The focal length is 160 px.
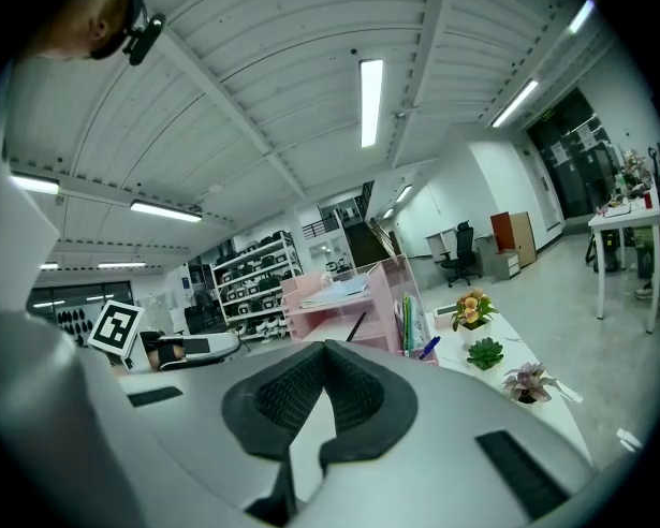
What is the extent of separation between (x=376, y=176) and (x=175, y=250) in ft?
18.657

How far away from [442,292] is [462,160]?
2588mm

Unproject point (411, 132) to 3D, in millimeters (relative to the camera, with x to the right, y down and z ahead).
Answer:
(1463, -2326, 2222)

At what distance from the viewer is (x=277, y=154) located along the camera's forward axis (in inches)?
81.56

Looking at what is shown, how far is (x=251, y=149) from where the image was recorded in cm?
180.6

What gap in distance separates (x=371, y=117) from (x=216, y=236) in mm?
4317

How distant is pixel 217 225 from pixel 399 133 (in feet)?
13.268

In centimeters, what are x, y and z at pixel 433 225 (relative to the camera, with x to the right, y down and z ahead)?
(302.8, -110.5, 424.0)

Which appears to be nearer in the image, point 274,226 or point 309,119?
point 309,119

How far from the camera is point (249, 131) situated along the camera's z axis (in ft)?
4.364

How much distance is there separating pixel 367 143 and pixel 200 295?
6620 millimetres

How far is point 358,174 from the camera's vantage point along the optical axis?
320.7 centimetres

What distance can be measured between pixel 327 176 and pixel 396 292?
3.249 meters

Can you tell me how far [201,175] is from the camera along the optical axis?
1821 mm

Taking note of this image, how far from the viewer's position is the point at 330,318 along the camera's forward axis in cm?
57.0

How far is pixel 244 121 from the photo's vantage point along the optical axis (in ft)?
3.895

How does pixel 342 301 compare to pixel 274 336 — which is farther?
pixel 274 336

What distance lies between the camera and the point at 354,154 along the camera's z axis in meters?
2.630

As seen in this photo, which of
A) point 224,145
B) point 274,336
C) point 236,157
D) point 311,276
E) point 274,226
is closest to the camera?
point 311,276

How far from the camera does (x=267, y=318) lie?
3.302 meters

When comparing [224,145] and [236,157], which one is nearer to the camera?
[224,145]

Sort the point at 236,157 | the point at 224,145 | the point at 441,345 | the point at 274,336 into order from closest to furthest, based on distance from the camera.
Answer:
the point at 441,345
the point at 224,145
the point at 236,157
the point at 274,336

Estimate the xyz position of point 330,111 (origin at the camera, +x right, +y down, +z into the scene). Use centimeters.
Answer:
(0.9, -192.0, 157.3)
